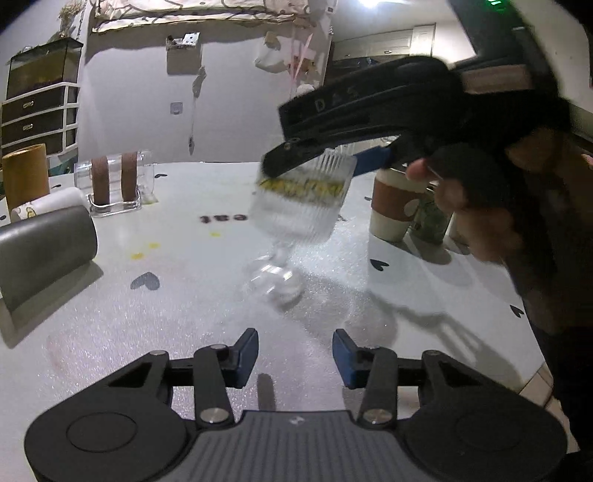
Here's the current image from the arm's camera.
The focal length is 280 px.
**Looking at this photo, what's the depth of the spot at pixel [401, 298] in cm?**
Estimated at 26.8 cm.

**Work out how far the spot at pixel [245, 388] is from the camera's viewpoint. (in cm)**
Approximately 16.0 cm.

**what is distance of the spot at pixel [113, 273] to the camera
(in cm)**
Somewhere near 22.5 cm.

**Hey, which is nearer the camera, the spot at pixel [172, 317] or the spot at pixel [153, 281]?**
The spot at pixel [172, 317] is closest.

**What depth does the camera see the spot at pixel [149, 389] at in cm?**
Approximately 6.8 cm.

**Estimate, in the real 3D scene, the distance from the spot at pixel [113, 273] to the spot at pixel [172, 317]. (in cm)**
9.0 cm

